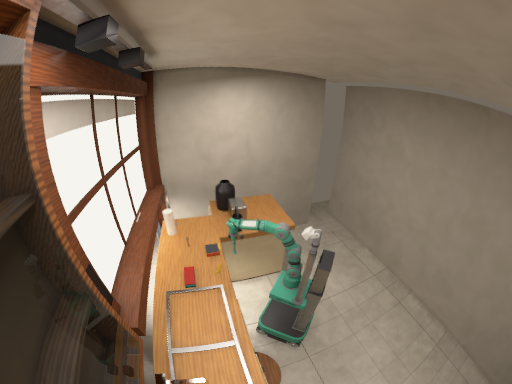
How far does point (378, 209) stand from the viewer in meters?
2.82

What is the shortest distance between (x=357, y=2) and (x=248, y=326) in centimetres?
282.5

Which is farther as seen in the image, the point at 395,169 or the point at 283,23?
the point at 395,169

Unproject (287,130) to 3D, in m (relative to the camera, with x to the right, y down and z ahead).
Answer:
(0.488, -0.953, 2.872)

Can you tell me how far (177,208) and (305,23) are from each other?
2847mm

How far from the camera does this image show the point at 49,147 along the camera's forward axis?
1.690ft

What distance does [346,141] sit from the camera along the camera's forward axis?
133.67 inches

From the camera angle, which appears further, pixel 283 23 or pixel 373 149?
pixel 373 149

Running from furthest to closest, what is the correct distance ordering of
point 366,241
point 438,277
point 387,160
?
1. point 366,241
2. point 387,160
3. point 438,277

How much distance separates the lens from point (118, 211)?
4.486ft

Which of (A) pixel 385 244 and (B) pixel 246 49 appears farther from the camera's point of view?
(A) pixel 385 244

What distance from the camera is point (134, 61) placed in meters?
0.78

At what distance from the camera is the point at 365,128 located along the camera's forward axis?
2.87 m

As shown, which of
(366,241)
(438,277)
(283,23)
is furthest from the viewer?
(366,241)

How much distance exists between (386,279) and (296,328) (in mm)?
1844

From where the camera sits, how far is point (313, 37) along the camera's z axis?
3.268 feet

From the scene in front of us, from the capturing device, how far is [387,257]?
2620mm

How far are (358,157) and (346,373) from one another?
130.67 inches

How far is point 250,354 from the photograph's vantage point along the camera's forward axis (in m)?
0.91

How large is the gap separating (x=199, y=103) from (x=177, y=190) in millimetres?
1302

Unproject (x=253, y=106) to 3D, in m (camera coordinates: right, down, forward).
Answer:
(-0.035, -1.210, 2.558)

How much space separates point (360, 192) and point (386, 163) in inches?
31.80

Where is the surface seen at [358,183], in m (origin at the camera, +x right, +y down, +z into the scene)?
(1.897, -0.157, 3.240)
